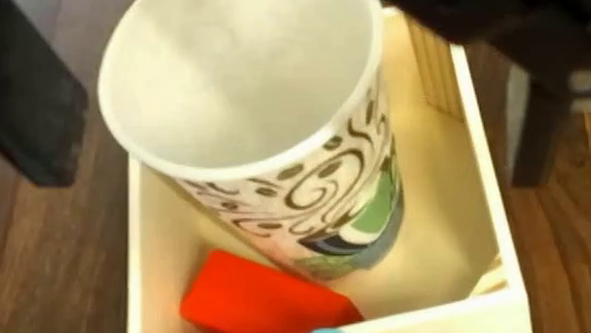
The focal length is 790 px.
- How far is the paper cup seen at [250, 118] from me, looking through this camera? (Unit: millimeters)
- Close to 246 mm.
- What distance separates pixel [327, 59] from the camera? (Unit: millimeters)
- 242 mm, roughly.
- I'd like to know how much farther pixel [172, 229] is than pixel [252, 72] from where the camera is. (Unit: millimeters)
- Roughly 69 mm.
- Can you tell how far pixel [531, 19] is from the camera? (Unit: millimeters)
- Maybe 94 mm.
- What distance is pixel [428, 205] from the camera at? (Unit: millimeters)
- 330 mm.
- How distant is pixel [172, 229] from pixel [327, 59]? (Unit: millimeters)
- Around 111 mm, point to point.
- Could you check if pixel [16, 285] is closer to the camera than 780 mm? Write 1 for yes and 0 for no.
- 1
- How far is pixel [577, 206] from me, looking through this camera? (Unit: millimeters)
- Maybe 314 mm.
